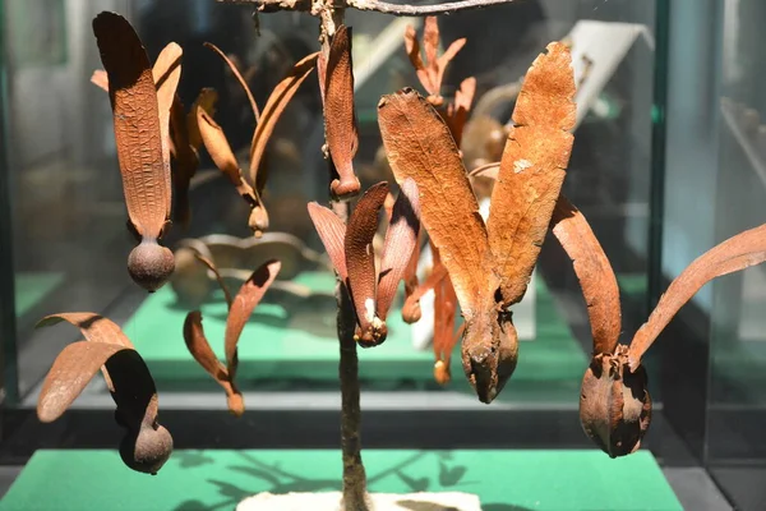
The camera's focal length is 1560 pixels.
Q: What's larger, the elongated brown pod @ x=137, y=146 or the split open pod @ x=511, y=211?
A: The split open pod.
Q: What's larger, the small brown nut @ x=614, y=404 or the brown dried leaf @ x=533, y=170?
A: The brown dried leaf.
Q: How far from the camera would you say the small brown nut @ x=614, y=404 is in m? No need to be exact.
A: 0.76 m.
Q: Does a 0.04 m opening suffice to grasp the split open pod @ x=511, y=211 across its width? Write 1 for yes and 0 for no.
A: 0
